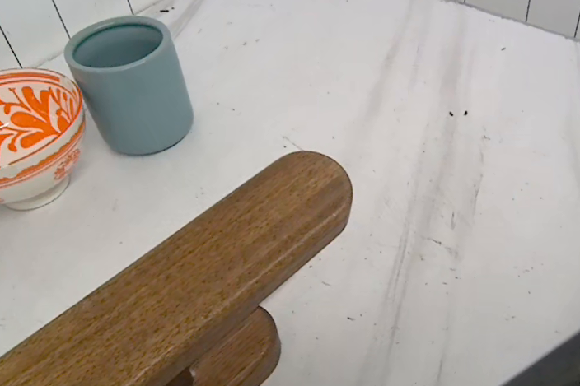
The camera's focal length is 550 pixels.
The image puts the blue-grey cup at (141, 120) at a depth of 419 millimetres.
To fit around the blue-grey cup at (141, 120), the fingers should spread 71 millimetres.
